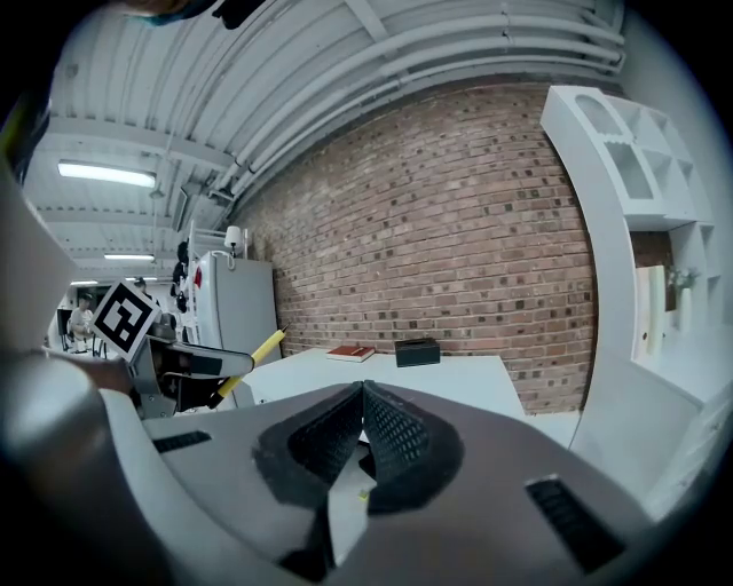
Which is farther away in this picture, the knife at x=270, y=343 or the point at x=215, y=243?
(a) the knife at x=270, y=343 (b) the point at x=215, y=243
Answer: (b)
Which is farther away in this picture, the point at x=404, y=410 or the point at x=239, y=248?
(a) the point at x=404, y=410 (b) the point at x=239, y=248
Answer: (b)
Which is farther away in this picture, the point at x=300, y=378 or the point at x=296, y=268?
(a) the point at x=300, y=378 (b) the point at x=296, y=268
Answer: (b)
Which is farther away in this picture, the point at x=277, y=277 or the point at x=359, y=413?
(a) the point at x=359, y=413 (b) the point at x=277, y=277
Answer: (b)
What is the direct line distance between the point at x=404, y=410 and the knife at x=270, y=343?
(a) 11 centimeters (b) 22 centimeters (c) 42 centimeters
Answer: (b)
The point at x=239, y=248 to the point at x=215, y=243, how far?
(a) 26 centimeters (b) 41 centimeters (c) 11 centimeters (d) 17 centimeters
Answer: (b)
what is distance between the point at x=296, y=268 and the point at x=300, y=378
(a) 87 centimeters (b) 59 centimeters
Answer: (a)
